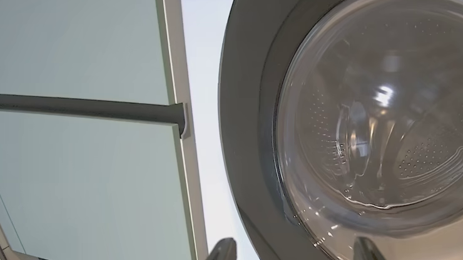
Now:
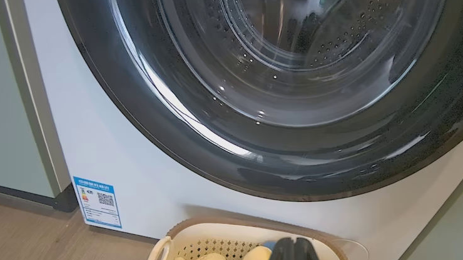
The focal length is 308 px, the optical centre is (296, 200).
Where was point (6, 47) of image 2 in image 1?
[180, 190]
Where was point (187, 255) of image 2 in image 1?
out of view
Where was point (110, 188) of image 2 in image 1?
out of view
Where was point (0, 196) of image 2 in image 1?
out of view
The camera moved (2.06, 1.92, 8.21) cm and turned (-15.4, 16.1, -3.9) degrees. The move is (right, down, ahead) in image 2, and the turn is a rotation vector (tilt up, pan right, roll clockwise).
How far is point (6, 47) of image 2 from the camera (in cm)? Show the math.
Same point in image 1: (180, 190)
Lens distortion: too large to triangulate
Estimated depth ≈ 36.0 cm
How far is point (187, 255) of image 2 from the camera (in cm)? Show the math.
Same point in image 1: out of view, so can't triangulate
Estimated depth ≈ 51.8 cm
